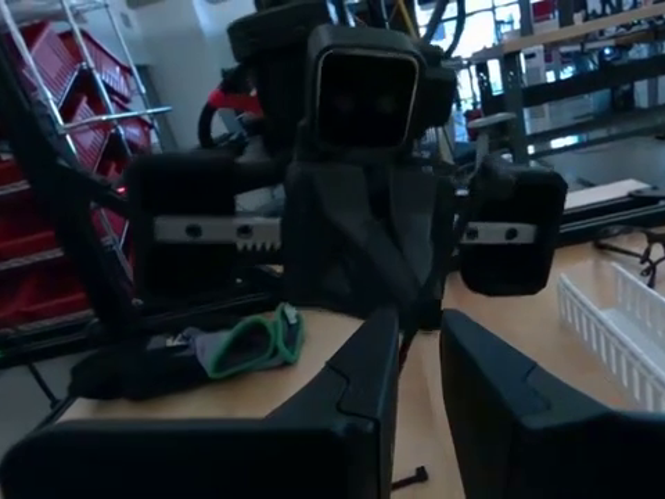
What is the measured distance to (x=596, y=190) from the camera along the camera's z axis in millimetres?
638

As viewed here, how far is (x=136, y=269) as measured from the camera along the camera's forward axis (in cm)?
19.2

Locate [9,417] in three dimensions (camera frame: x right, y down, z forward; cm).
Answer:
(-136.2, 71.2, 200.7)

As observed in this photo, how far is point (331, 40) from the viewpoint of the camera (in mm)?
188

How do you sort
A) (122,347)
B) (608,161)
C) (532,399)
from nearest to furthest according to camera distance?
1. (532,399)
2. (122,347)
3. (608,161)

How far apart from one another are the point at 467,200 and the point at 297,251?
0.08 meters

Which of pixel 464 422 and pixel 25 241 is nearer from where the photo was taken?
pixel 464 422

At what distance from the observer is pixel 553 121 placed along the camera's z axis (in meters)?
2.54

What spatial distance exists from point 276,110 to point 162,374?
0.32m

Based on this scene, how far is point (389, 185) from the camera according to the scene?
0.20 m

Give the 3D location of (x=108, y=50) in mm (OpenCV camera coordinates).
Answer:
(-1225, -1094, 2583)

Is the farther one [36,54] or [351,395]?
[36,54]

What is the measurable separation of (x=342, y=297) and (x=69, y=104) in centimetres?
239.3

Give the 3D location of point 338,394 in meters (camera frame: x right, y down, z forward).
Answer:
(0.001, 0.021, 0.065)

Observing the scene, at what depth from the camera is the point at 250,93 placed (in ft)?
0.88

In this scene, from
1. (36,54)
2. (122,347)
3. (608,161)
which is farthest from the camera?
(608,161)

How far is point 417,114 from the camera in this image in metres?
0.21

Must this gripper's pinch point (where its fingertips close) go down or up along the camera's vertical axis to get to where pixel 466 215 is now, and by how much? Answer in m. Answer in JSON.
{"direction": "up", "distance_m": 0.035}

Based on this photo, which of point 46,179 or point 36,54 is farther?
point 36,54

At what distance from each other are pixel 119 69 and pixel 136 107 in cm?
21.0

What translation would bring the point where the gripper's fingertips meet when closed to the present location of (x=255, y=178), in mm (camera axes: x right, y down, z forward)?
(-52, -49, 87)

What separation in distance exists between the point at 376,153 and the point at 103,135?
233.3cm

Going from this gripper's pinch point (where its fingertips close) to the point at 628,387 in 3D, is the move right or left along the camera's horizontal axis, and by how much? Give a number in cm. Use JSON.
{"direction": "right", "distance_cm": 17.7}

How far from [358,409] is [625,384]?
0.999 ft

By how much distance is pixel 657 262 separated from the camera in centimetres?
41.6

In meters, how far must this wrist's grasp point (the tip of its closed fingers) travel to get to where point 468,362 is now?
0.03

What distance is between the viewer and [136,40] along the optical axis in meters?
3.20
